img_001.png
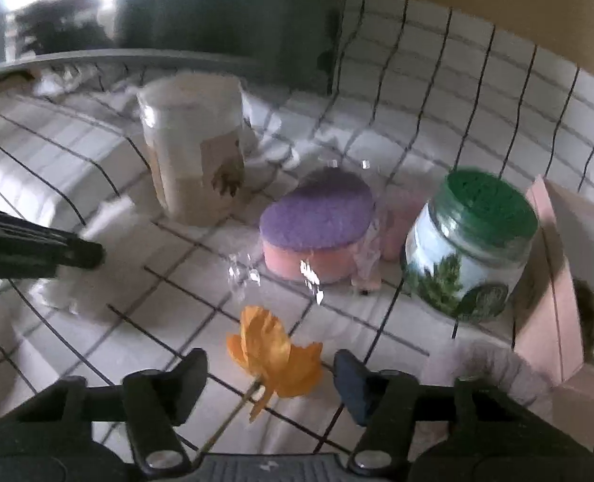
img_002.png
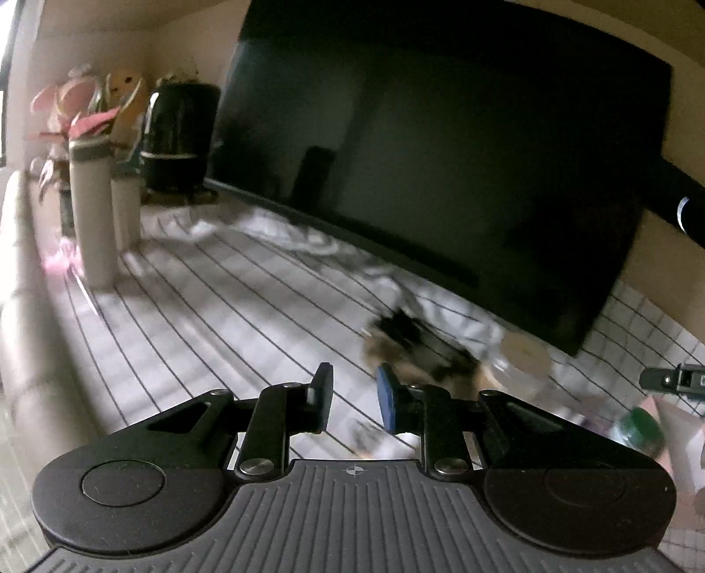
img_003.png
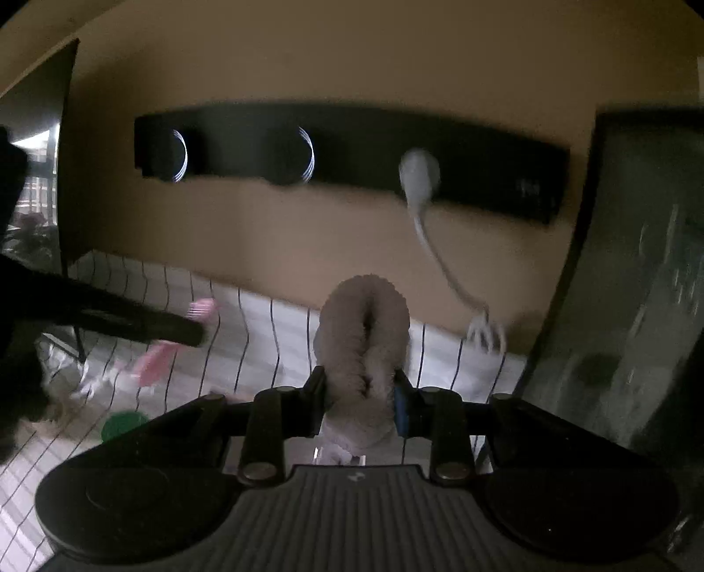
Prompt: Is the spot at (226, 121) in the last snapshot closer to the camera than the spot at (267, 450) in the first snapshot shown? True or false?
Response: false

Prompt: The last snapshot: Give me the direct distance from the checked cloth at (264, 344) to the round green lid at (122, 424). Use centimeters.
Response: about 21.0 centimetres

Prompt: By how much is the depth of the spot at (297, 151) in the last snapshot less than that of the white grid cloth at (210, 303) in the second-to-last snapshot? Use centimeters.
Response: 14.4 centimetres

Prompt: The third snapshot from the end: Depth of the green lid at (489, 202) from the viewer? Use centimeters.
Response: about 18.7 centimetres

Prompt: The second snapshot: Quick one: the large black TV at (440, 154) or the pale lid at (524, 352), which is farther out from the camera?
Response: the large black TV

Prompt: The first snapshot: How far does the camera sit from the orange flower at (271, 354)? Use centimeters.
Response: about 14.6 centimetres

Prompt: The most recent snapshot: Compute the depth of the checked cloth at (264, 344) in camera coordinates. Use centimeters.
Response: about 41.8 centimetres

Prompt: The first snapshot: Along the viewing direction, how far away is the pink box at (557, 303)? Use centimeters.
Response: about 17.5 centimetres

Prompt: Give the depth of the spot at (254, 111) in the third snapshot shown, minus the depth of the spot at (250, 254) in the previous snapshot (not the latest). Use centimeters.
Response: -22.1 centimetres

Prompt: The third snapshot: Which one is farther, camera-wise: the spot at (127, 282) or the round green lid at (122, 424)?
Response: the spot at (127, 282)

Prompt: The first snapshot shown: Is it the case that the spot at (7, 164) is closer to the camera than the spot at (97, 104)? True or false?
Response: true

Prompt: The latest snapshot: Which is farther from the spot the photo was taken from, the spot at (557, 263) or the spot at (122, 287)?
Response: the spot at (122, 287)

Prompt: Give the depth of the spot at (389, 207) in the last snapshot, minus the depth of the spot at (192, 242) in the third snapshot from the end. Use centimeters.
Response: 5.5 centimetres

